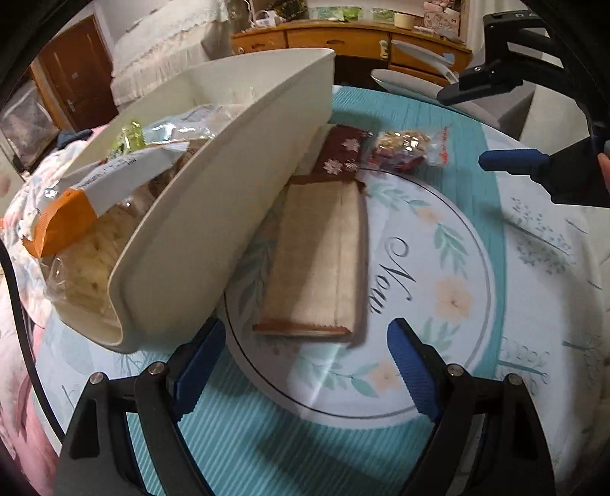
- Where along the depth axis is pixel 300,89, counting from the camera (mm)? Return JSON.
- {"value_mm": 145}
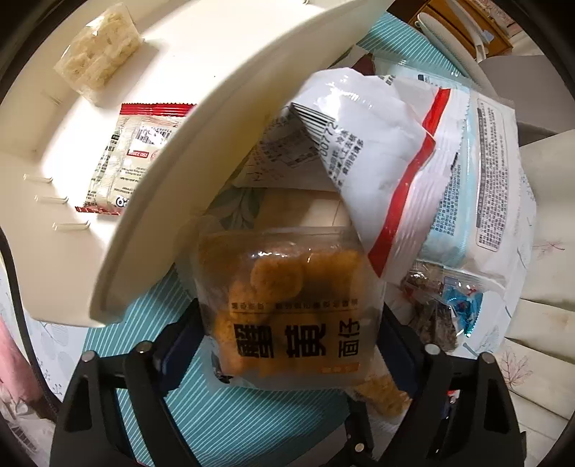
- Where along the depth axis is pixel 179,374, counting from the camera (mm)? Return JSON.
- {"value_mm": 71}
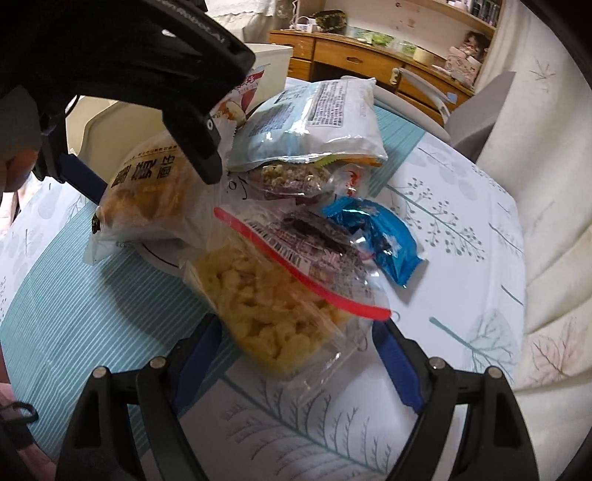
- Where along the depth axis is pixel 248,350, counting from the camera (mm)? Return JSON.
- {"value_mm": 99}
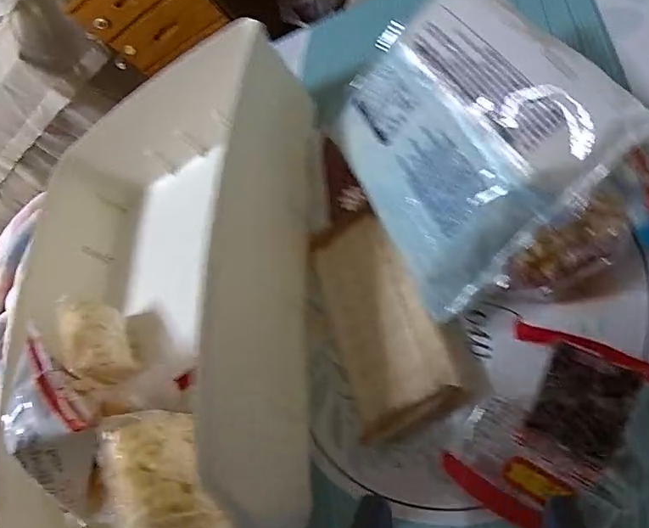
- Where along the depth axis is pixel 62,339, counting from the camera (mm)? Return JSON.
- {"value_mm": 338}
